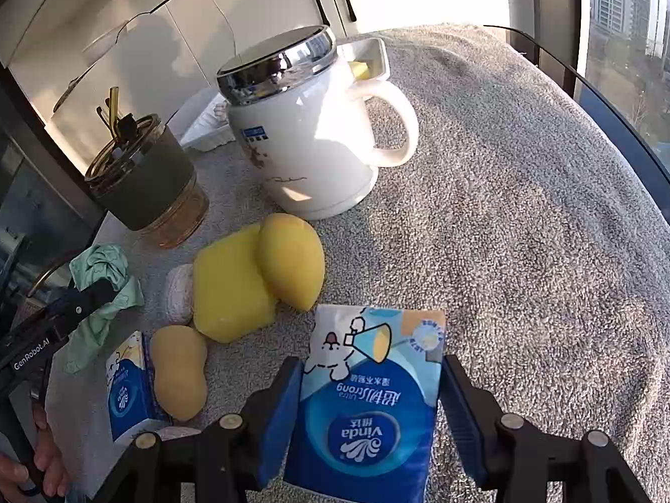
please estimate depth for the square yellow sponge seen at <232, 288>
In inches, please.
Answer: Approximately 6.7 inches.
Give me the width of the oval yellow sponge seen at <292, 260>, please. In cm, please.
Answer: 3.8 centimetres wide.
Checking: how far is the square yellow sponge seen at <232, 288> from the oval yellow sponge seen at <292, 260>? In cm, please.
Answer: Straight line: 4.4 centimetres.
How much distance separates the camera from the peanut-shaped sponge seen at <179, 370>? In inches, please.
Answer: It's about 5.8 inches away.
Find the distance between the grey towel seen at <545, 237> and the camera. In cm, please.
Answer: Close to 16.7 centimetres.
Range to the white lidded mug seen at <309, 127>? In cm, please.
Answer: That's 15.4 centimetres.
